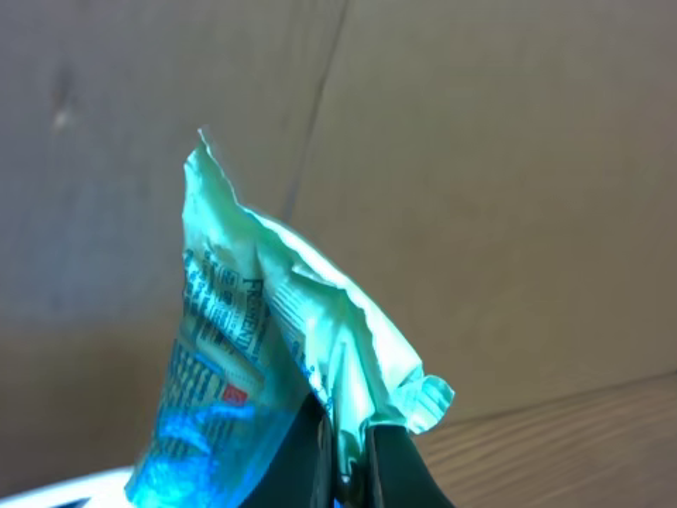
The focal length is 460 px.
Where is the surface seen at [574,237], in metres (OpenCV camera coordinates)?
(0.182, -0.012, 0.344)

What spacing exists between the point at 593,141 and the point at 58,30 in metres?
0.301

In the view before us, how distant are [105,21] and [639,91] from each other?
1.020ft

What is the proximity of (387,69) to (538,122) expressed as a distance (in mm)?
112

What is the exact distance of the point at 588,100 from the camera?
276 mm

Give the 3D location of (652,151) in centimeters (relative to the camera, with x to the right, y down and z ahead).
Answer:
(23.6, -7.7, 33.1)

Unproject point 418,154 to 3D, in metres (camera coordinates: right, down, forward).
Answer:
(0.043, -0.053, 0.244)

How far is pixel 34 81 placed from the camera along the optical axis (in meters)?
0.163

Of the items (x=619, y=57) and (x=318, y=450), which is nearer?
(x=318, y=450)

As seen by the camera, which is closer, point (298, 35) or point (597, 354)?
point (298, 35)

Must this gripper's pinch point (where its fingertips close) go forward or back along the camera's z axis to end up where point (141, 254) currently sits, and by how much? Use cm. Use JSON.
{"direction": "forward", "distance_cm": 11.6}

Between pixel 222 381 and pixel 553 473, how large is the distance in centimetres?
37.4

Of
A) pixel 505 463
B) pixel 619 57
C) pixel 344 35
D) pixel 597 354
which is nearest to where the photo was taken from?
pixel 344 35

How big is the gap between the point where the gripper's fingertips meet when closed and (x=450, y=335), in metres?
0.257

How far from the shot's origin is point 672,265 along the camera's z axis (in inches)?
17.37

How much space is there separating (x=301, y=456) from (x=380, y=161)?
0.620 ft

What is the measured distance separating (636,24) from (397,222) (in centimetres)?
18.6

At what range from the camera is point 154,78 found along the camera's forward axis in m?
0.178

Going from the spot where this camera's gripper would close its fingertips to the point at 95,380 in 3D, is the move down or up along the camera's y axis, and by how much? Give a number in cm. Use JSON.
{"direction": "down", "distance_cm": 2.9}

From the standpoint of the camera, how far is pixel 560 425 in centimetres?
43.4

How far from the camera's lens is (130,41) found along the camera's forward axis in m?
0.168

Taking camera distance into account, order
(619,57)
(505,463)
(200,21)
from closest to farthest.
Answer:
(200,21)
(619,57)
(505,463)

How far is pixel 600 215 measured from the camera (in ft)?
1.127

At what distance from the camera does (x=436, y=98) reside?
0.231 m

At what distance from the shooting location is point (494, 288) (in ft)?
1.089

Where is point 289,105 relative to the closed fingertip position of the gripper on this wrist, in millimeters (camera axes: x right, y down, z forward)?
(-25, -100, 108)
